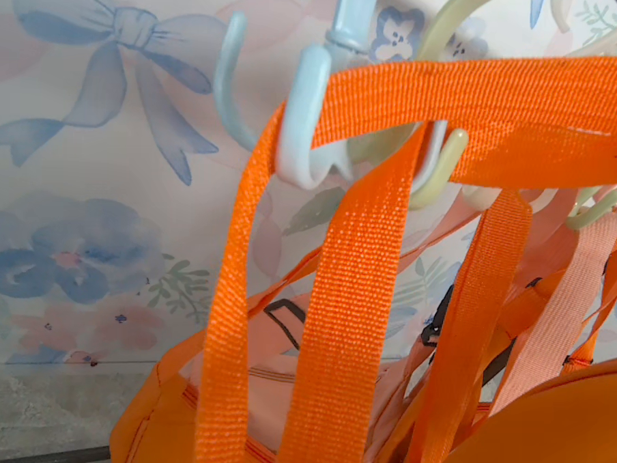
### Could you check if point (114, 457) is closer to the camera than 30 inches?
Yep

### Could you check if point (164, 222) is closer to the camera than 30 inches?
Yep

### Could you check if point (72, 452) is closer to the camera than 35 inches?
Yep

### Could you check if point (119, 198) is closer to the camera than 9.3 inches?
Nope

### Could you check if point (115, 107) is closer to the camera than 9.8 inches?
Nope

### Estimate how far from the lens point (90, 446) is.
Point (90, 446) sits about 523 millimeters away.

